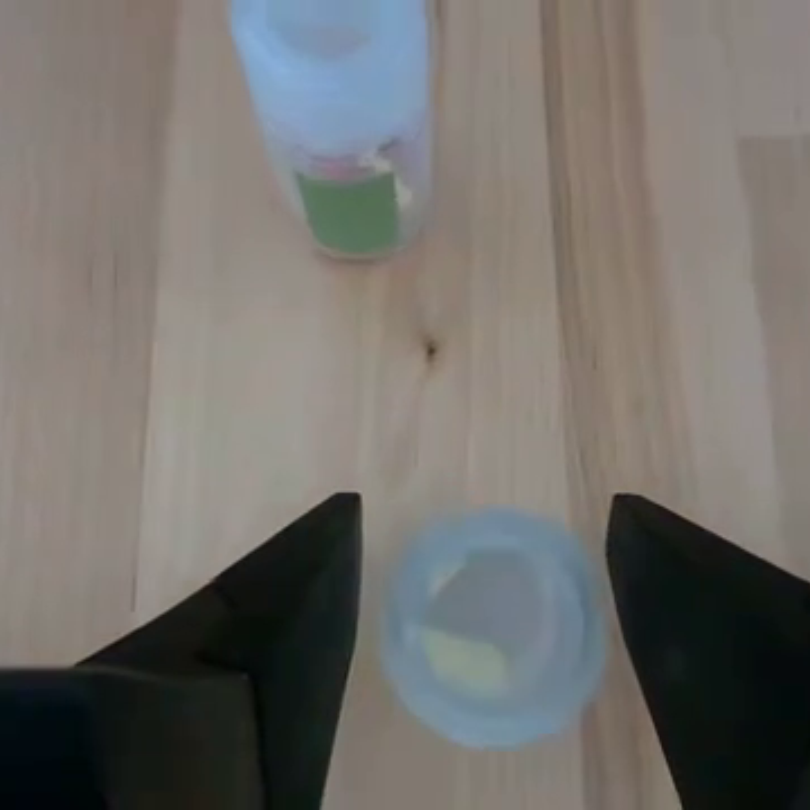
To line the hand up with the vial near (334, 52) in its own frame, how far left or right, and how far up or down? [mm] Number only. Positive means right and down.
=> (-24, -70)
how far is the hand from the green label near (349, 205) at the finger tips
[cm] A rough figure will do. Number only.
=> 8
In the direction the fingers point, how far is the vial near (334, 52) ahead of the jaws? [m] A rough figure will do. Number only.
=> 0.04
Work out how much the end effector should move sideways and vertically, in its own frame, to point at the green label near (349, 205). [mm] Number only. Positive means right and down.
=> (-24, -44)
